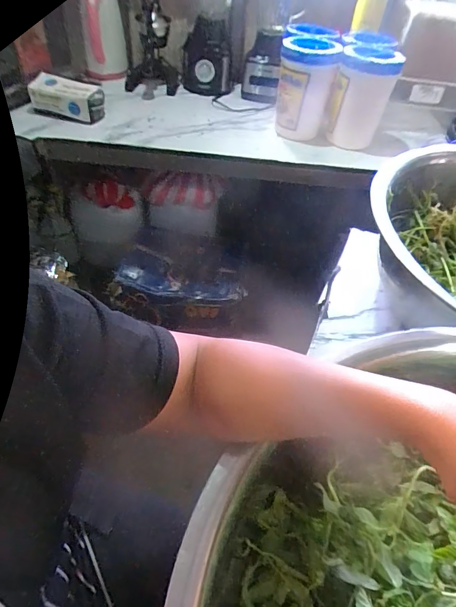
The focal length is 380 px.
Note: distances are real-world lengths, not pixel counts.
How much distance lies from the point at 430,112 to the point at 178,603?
64.34 inches

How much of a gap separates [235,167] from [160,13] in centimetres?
73.1

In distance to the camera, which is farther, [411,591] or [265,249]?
[265,249]

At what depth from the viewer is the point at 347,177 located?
1.122m

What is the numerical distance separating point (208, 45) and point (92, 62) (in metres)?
0.408

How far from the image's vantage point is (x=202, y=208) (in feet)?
5.030

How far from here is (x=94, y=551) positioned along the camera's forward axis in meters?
0.430

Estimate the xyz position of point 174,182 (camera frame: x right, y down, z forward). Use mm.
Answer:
(-201, -450, 1420)

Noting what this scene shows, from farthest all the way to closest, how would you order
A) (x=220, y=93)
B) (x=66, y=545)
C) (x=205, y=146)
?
(x=220, y=93) → (x=205, y=146) → (x=66, y=545)

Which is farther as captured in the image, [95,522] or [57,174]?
[57,174]

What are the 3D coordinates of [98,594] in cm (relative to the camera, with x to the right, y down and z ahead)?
(-14.3, 32.2, 42.0)

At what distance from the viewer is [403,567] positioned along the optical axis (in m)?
0.313

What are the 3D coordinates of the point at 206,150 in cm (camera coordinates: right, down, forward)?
(-6.1, -43.6, 108.3)

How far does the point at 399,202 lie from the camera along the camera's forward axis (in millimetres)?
733

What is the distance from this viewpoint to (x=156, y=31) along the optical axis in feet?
4.316

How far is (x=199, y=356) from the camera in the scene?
0.345m

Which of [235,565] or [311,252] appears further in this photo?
[311,252]

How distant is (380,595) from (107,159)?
1154 mm

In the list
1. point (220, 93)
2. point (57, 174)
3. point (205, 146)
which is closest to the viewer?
point (205, 146)

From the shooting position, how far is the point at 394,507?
345mm

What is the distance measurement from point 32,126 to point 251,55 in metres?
0.796

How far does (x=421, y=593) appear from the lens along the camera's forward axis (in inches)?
11.20

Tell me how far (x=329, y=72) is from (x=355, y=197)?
0.373m
